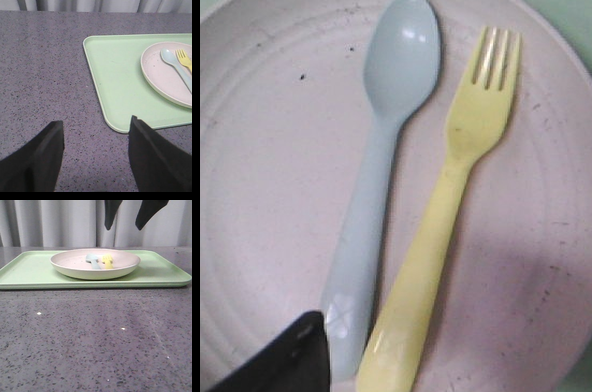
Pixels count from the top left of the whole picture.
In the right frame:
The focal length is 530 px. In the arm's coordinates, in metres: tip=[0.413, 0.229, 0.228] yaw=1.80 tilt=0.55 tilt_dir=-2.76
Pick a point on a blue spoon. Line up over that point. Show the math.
Blue spoon: at (379, 162)
Going straight down, the gripper lands at: (497, 325)
Offset right in the picture ≈ -0.044 m
Offset up in the picture ≈ 0.066 m
Picture right, in the arm's axes = (cos(yaw), sin(yaw)) = (cos(1.80), sin(1.80)) = (-0.227, 0.974)
Picture up, in the arm's axes = (-sin(yaw), cos(yaw)) = (-0.974, -0.227)
Move = offset right * picture right + offset up * picture up = -0.044 * (-0.227, 0.974) + 0.066 * (-0.974, -0.227) = (-0.054, -0.058) m
New position = tip + move = (0.413, 0.229) + (-0.054, -0.058) = (0.359, 0.171) m
Length of the move = sqrt((-0.054)^2 + (-0.058)^2) = 0.079 m
Lined up to begin with (within 0.02 m)? 0.079 >= 0.02, so no
